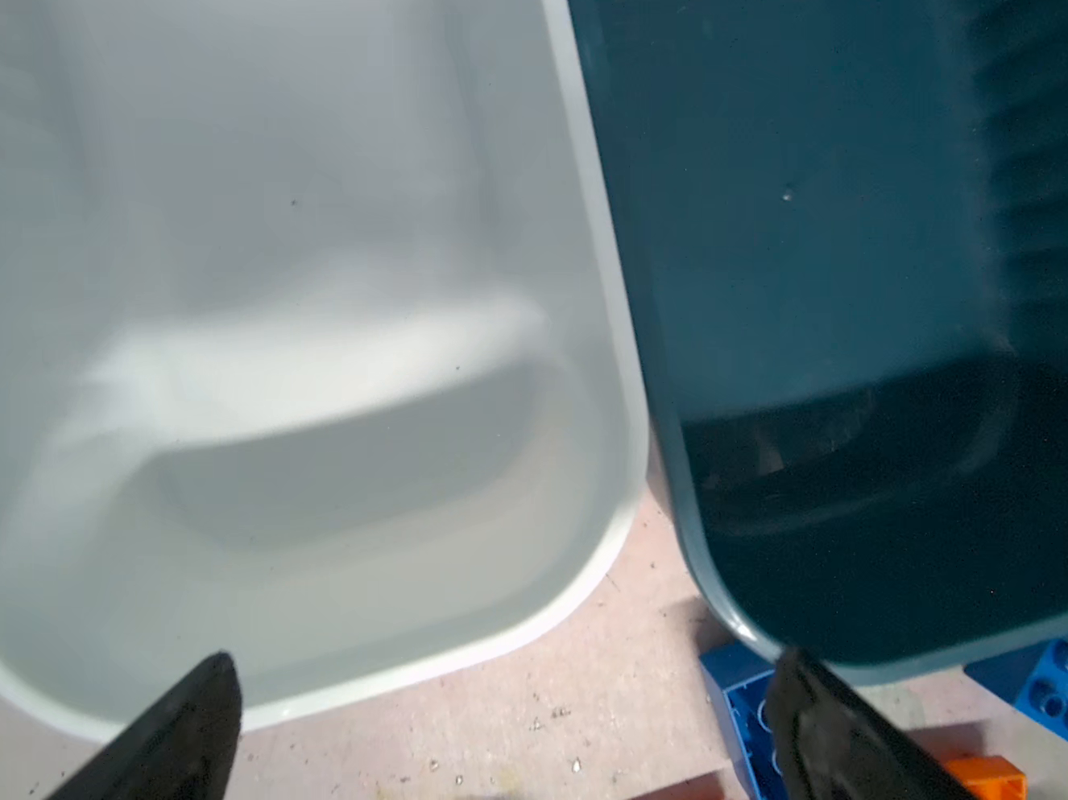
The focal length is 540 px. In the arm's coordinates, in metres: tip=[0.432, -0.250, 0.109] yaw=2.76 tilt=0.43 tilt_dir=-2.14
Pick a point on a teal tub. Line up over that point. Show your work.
Teal tub: pixel (837, 170)
Going straight down, the gripper lands at: (471, 503)
Error right in the image ≈ 0.129 m
Error up in the image ≈ 0.109 m
Image right, in the arm's axes = (cos(yaw), sin(yaw)) = (cos(2.76), sin(2.76)) = (-0.928, 0.372)
Image up, in the arm's axes = (-sin(yaw), cos(yaw)) = (-0.372, -0.928)
Move = error right × image right + error up × image up = 0.129 × (-0.928, 0.372) + 0.109 × (-0.372, -0.928) = (-0.160, -0.053) m
New position = tip + move = (0.432, -0.250) + (-0.160, -0.053) = (0.272, -0.303) m
Length of the move = √((-0.160)² + (-0.053)²) = 0.169 m
Already lined up (within 0.02 m)? 0.169 ≥ 0.02, so no
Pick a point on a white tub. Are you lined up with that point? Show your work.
White tub: pixel (250, 170)
Going straight down, the gripper lands at: (471, 503)
Error right in the image ≈ -0.073 m
Error up in the image ≈ 0.106 m
Image right, in the arm's axes = (cos(yaw), sin(yaw)) = (cos(2.76), sin(2.76)) = (-0.928, 0.372)
Image up, in the arm's axes = (-sin(yaw), cos(yaw)) = (-0.372, -0.928)
Move = error right × image right + error up × image up = -0.073 × (-0.928, 0.372) + 0.106 × (-0.372, -0.928) = (0.028, -0.126) m
New position = tip + move = (0.432, -0.250) + (0.028, -0.126) = (0.460, -0.376) m
Length of the move = √(0.028² + (-0.126)²) = 0.129 m
Lined up (within 0.02 m)? 0.129 ≥ 0.02, so no
